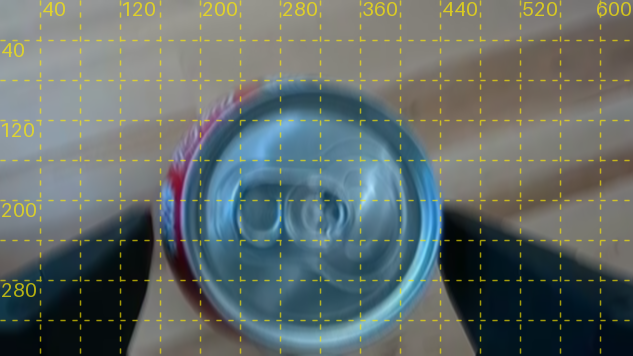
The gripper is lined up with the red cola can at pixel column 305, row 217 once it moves 1mm to the right and 10mm up.
